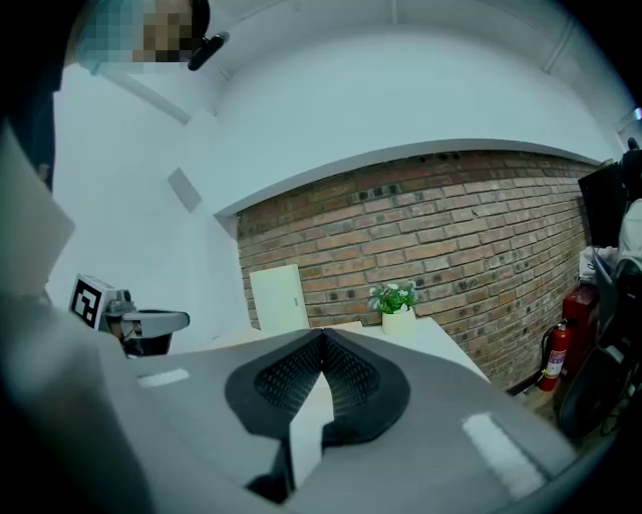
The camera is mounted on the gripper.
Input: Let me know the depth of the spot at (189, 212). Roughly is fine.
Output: 67 cm
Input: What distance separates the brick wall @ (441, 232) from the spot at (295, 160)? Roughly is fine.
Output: 68 cm
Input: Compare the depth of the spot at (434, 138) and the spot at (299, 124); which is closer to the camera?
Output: the spot at (434, 138)
